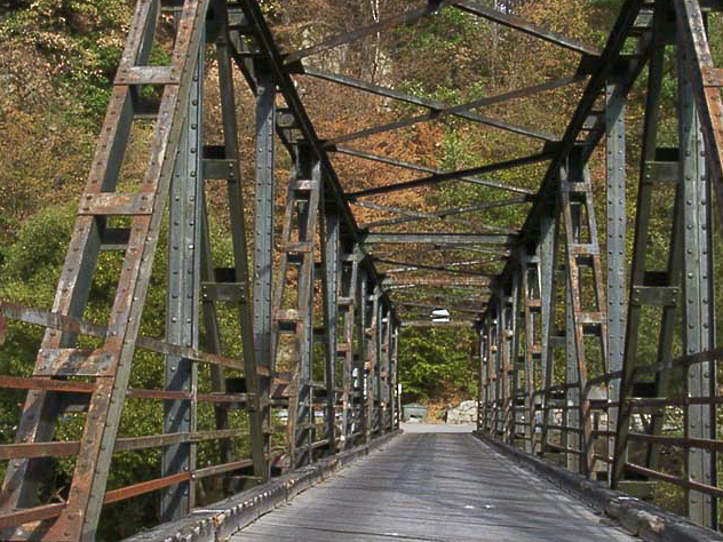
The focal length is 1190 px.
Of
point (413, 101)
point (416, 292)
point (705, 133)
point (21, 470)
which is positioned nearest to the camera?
point (21, 470)

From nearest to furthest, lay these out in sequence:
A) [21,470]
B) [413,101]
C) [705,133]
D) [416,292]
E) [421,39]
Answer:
1. [21,470]
2. [705,133]
3. [413,101]
4. [416,292]
5. [421,39]

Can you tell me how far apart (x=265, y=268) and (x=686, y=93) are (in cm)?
437

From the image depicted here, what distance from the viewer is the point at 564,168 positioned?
14086 millimetres

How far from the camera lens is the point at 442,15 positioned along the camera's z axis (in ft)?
153

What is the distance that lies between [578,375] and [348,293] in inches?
383

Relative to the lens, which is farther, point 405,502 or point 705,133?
point 405,502

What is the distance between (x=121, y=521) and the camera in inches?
774

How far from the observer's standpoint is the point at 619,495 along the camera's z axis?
8.45 metres

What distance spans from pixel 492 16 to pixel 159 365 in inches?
450

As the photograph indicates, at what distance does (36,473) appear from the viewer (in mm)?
4880

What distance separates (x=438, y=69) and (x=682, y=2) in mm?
38974

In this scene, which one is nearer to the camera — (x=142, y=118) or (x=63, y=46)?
(x=142, y=118)

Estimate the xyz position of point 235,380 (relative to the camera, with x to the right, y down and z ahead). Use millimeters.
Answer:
(-939, 814, 8988)

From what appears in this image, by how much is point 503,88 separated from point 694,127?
35704 millimetres

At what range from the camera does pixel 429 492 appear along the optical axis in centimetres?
1088

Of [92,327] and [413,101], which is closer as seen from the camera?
[92,327]

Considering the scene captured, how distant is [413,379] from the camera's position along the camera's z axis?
53.1 meters

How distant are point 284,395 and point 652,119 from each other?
5440 mm

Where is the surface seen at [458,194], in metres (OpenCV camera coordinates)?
(3.06, -2.41, 37.49)

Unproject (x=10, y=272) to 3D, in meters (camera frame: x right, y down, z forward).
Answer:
(-6.67, 0.03, 23.22)

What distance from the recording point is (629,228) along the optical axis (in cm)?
2935

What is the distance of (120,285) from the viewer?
17.9ft
